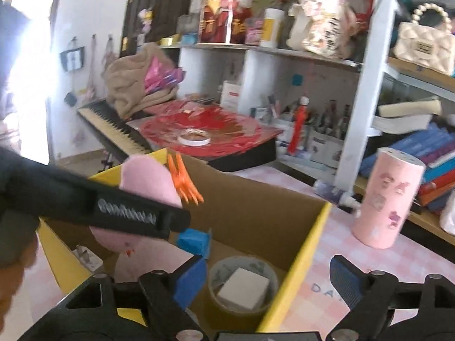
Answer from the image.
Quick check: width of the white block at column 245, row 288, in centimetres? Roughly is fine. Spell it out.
four centimetres
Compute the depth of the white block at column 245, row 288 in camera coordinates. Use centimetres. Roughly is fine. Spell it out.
twenty-six centimetres
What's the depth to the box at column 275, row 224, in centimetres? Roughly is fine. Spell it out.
thirty-two centimetres
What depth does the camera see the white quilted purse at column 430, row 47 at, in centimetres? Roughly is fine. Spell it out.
thirty-six centimetres
